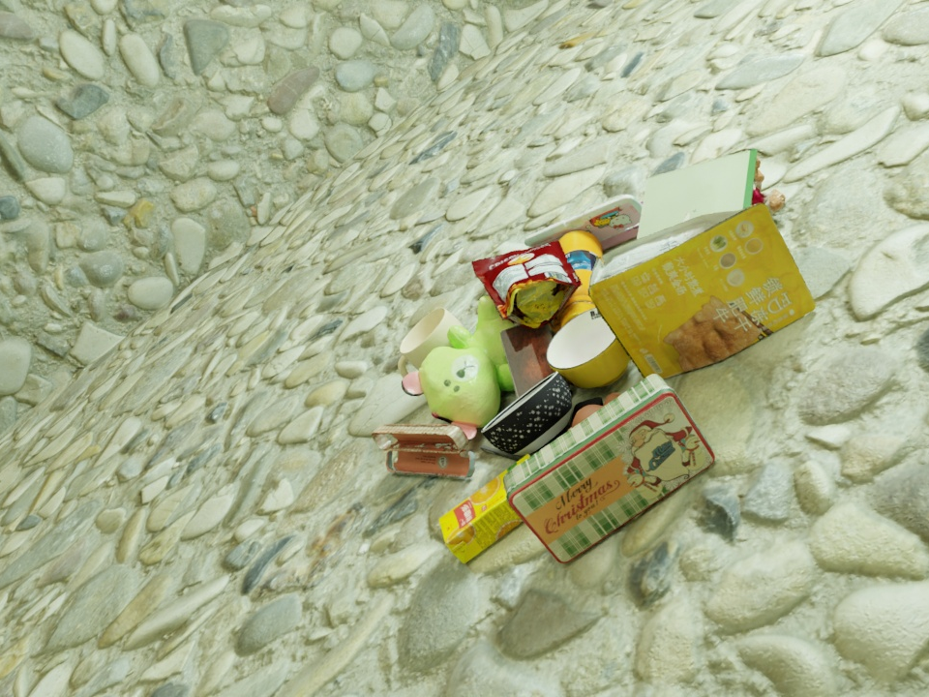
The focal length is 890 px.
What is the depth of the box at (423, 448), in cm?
120.3
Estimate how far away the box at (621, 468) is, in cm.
92.7
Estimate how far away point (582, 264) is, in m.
1.268
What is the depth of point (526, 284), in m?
1.237
